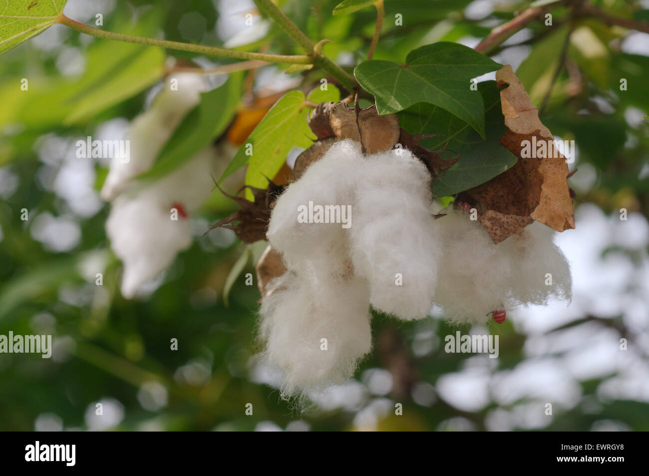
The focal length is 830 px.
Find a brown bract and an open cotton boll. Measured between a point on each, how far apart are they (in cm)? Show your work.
Brown bract: pixel (527, 173), depth ≈ 23.2 cm
Open cotton boll: pixel (396, 234), depth ≈ 21.3 cm
Difference in the image plane ≈ 4.2 cm
Depth difference = 23.2 − 21.3 = 1.9 cm
Total distance = √(difference in the image plane² + depth difference²) = √(4.2² + 1.9²) = 4.6 cm
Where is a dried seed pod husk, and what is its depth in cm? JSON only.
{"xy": [251, 214], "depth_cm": 25.9}
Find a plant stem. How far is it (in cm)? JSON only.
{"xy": [182, 46], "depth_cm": 23.3}
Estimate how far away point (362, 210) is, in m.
0.218
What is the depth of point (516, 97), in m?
0.228
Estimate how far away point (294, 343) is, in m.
0.238
